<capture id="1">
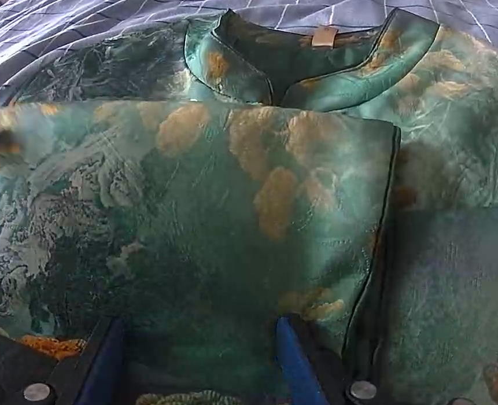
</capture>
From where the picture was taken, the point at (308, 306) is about 4.1 inches away.
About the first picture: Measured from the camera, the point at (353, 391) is 2.8 inches away.
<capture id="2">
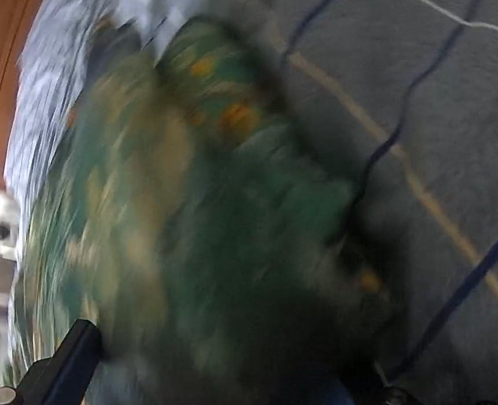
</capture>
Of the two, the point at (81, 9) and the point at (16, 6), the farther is the point at (16, 6).
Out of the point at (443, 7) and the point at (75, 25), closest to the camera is the point at (443, 7).
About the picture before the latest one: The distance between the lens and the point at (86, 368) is 2.9 inches.
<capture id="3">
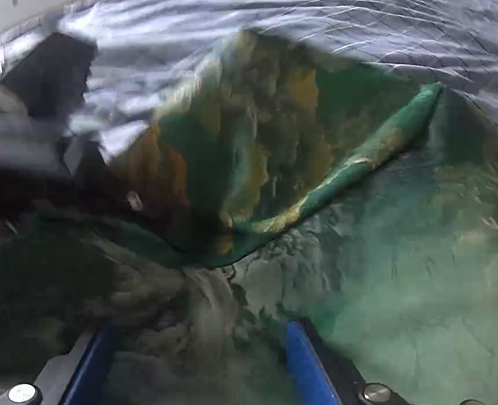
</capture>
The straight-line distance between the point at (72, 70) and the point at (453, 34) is 28.4 inches.
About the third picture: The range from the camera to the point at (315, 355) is 3.6 inches.
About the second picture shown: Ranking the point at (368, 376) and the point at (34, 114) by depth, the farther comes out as the point at (34, 114).
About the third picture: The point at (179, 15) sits 21.4 inches from the camera.
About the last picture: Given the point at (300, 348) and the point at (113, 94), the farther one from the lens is the point at (113, 94).
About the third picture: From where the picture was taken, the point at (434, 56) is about 18.7 inches away.
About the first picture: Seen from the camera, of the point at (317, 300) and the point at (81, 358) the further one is the point at (317, 300).
